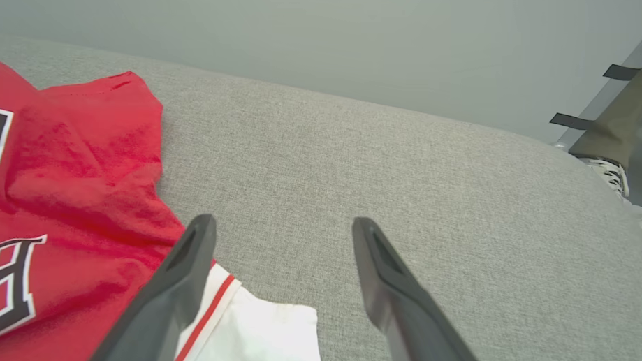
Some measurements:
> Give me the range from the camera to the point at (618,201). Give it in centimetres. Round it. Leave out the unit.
37
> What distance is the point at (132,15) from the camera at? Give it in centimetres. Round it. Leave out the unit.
55
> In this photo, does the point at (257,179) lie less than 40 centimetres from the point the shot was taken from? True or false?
True.
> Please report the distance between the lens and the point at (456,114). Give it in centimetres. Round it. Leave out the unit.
63
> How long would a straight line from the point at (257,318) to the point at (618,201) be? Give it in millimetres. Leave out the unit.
380
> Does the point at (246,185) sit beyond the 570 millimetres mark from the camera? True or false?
False.
